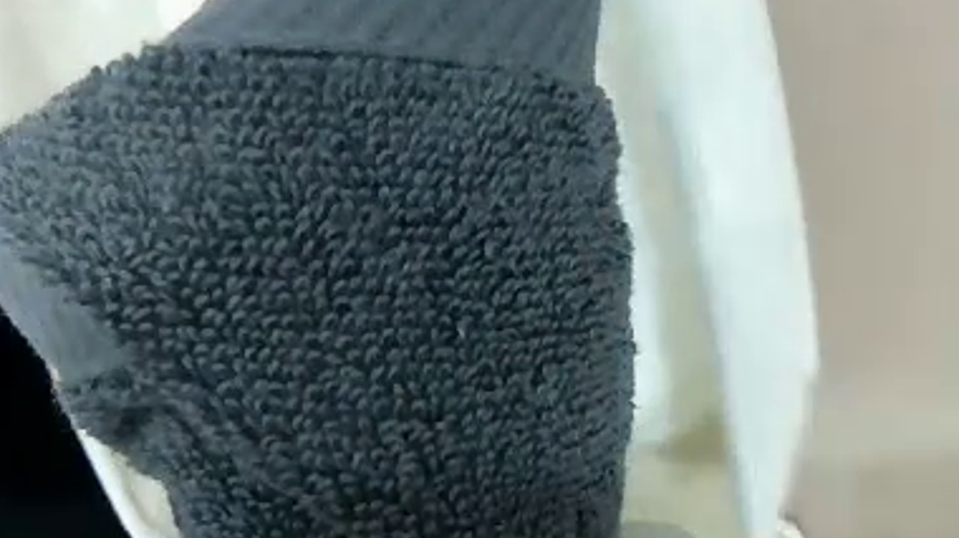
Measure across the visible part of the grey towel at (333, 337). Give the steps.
Actual size ~ 6.3 cm
Edges: (50, 365), (630, 309)
Apparent size = sqrt((630 - 50)**2 + (365 - 309)**2) = 583 px
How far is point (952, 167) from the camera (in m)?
0.25
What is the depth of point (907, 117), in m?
0.25
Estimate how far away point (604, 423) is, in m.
0.10
